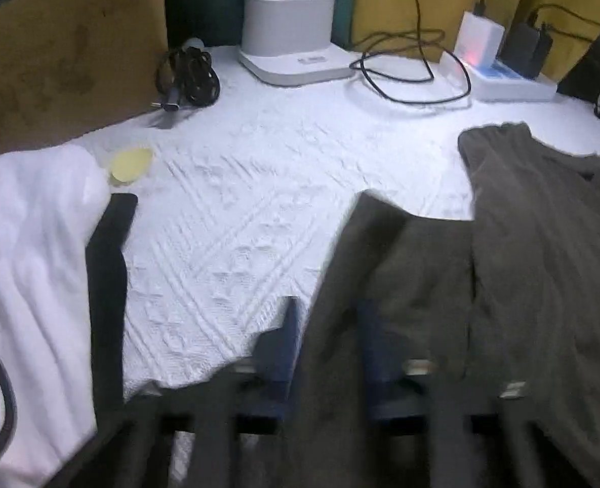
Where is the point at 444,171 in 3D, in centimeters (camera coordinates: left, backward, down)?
(-9.5, -18.7, -4.8)

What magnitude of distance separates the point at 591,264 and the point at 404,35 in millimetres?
308

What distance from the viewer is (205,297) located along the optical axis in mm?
132

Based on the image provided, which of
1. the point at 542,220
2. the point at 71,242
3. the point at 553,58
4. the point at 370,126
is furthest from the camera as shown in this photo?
the point at 553,58

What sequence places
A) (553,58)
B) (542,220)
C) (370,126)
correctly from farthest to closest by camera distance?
(553,58) → (370,126) → (542,220)

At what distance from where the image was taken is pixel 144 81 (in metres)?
0.188

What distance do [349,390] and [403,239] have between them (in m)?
0.075

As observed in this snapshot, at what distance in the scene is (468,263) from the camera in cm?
13.5

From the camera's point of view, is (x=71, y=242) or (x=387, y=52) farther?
(x=387, y=52)

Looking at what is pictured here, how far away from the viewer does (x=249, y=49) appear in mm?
250

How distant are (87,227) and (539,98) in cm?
46.9

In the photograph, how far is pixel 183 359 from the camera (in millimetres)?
116

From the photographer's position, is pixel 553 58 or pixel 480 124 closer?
pixel 480 124

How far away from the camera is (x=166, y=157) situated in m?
0.181

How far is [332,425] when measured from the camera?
0.321ft

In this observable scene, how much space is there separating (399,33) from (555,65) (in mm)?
255

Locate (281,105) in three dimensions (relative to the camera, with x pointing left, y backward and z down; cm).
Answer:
(1.6, -22.2, -10.5)

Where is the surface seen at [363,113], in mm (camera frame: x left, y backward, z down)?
(-47, -221, -100)

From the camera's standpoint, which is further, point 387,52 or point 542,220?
point 387,52

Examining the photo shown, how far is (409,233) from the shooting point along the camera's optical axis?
0.478ft

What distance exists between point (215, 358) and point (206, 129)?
5.99 inches

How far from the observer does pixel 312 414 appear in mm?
100

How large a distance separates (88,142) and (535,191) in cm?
32.6
